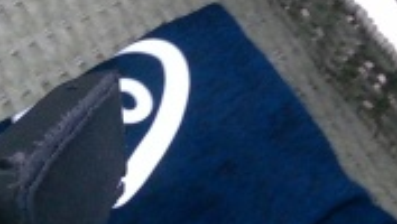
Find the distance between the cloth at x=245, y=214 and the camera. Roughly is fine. 21 cm.
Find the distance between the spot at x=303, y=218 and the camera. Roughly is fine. 21 cm.
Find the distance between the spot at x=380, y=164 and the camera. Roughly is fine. 25 cm.
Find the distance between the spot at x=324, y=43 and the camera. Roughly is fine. 25 cm.
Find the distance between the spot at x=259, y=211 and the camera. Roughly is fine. 21 cm.
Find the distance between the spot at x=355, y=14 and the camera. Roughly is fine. 21 cm.
